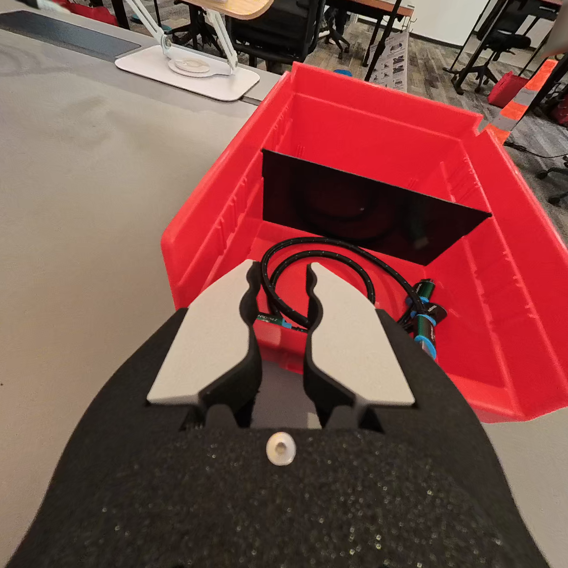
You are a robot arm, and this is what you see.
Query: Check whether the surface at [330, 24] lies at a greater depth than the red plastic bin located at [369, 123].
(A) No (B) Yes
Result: (B) Yes
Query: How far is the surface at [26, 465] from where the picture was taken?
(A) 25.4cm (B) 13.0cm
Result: (B) 13.0cm
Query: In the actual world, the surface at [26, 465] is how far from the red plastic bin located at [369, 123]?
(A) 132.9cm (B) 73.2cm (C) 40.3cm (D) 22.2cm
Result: (C) 40.3cm
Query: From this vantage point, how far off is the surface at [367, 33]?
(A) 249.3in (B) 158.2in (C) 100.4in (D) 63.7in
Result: (B) 158.2in
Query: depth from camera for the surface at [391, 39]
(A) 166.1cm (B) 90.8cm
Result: (A) 166.1cm
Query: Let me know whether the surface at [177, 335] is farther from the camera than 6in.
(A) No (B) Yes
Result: (A) No
